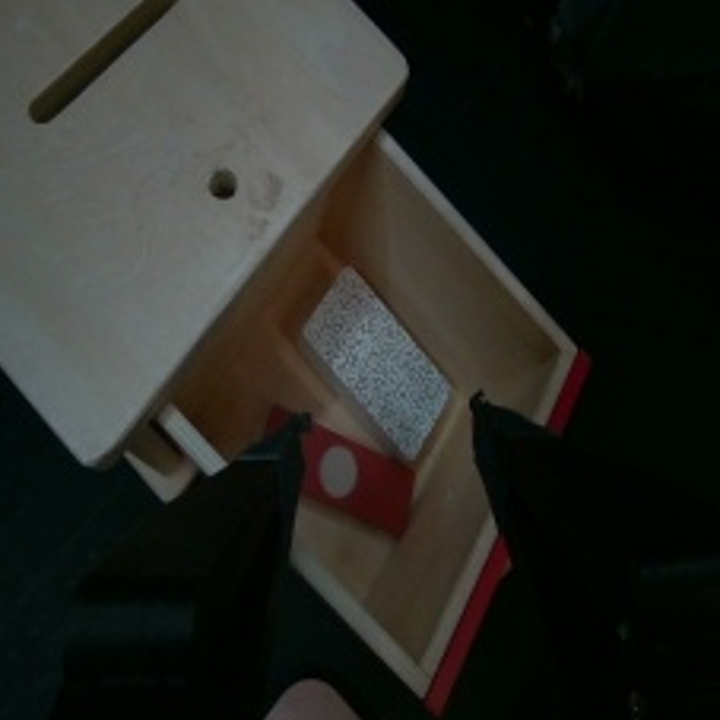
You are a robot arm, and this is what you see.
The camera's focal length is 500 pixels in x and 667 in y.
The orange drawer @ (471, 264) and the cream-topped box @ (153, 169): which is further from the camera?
That would be the orange drawer.
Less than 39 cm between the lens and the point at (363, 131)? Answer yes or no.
yes
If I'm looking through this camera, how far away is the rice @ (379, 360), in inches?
Approximately 9.9 in.
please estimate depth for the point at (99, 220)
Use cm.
About 15.5 cm.
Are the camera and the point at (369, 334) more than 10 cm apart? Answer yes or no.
yes
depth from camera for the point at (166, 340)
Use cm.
It's roughly 15.0 cm from the lens.
